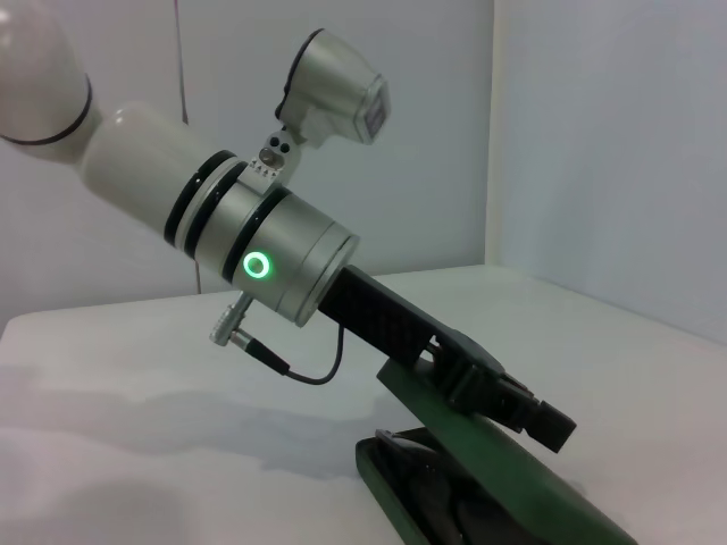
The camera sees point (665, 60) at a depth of 632 mm.
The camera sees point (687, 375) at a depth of 568 mm.
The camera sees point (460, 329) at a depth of 675 mm.
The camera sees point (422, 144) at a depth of 868 mm.
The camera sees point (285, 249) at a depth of 323 mm.
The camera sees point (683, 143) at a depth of 625 mm.
